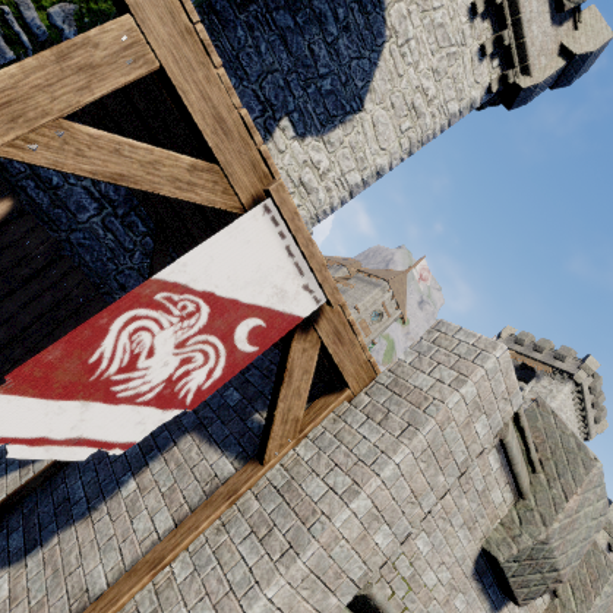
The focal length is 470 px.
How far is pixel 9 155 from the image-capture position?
3.13 meters

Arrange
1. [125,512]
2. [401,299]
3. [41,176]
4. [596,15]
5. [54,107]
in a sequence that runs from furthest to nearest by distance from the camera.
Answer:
[401,299] > [596,15] > [41,176] > [125,512] > [54,107]

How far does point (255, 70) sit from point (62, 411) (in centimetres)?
778

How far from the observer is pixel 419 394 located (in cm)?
471

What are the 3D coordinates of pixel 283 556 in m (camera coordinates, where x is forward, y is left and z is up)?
(4.05, 0.18, -2.12)

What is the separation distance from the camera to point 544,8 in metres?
12.0

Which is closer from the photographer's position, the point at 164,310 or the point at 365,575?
the point at 164,310

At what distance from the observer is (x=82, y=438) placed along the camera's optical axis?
11.9 ft

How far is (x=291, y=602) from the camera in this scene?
4.02m

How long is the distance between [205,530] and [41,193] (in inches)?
243

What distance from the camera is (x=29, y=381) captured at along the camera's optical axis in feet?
11.0

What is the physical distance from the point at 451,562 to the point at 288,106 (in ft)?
28.1

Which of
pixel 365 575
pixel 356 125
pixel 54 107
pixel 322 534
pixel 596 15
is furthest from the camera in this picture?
pixel 596 15

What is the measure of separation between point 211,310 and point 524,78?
1271cm

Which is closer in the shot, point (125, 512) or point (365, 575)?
point (365, 575)

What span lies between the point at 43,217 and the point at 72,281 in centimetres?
114

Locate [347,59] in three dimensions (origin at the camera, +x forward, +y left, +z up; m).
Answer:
(10.02, -0.92, 5.37)

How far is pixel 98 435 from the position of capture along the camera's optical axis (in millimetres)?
3665

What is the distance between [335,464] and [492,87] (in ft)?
38.8

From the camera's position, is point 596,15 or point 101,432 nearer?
point 101,432

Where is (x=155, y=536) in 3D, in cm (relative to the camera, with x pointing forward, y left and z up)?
(491, 147, -229)

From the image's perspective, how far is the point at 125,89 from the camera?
14.8 feet

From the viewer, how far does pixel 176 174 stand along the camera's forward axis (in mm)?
3648
